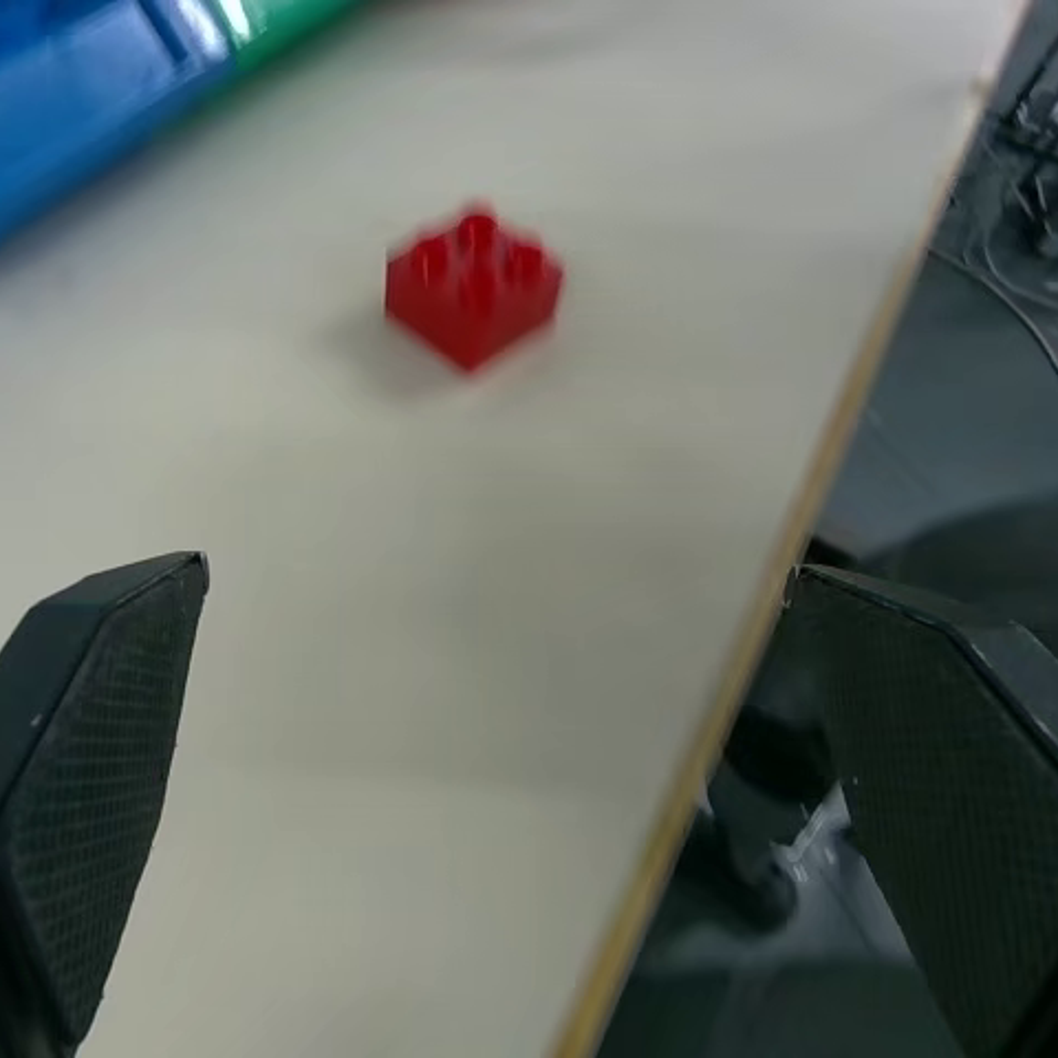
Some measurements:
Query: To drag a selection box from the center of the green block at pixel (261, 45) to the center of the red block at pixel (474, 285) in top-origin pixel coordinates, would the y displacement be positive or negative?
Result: Positive
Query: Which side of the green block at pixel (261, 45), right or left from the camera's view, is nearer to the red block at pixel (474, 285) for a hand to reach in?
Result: Right
